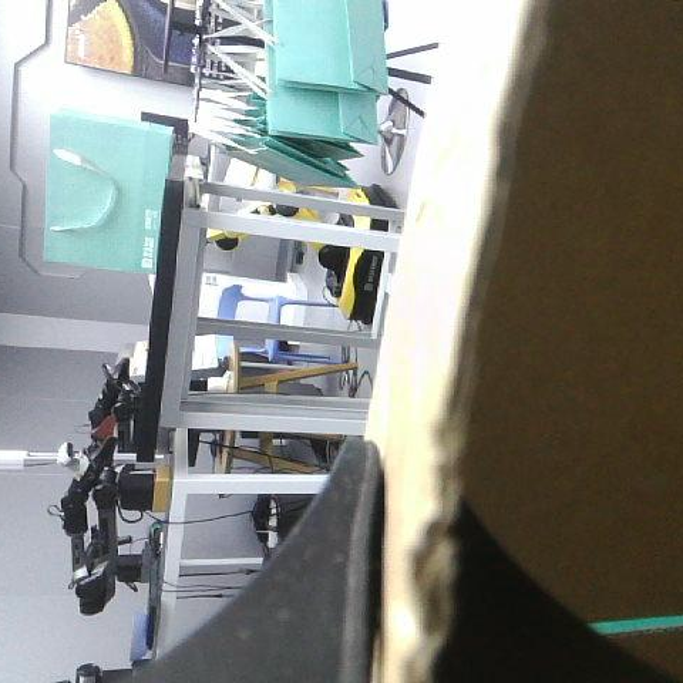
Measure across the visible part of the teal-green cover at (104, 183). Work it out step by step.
True size ≈ 49.3 cm
Edges: (93, 266), (113, 118)
Apparent size = sqrt((113 - 93)^2 + (266 - 118)^2) = 149 px
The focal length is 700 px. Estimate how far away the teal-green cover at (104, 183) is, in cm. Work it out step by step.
Distance = focal length * true size / apparent size = 700 * 49.3 / 149 = 231.6 cm
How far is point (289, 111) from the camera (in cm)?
212.2
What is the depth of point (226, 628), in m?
0.07
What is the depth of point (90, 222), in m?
2.33
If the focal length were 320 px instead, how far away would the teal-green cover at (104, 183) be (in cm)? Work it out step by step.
Distance = focal length * true size / apparent size = 320 * 49.3 / 149 = 105.9 cm
